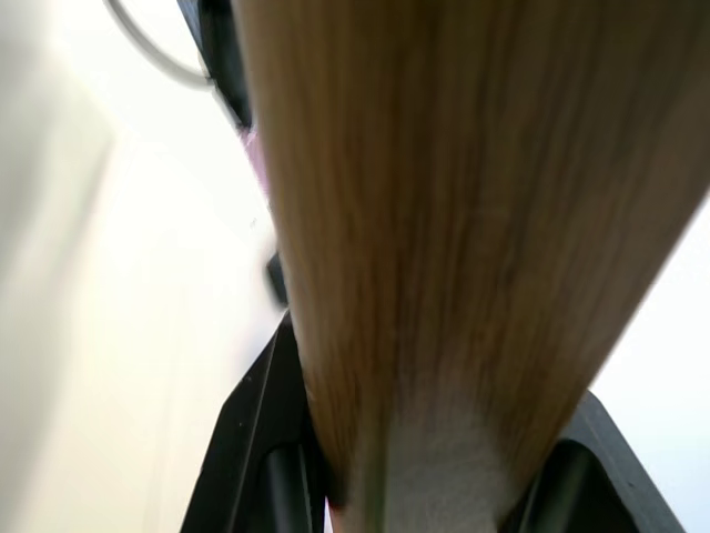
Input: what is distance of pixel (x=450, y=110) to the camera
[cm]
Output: 3.9 cm
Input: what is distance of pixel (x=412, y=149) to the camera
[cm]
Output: 4.1 cm
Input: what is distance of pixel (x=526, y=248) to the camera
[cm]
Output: 4.5 cm
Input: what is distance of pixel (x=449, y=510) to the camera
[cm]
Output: 6.3 cm
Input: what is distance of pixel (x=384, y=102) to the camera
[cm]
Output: 3.9 cm
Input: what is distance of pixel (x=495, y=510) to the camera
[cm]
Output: 6.4 cm
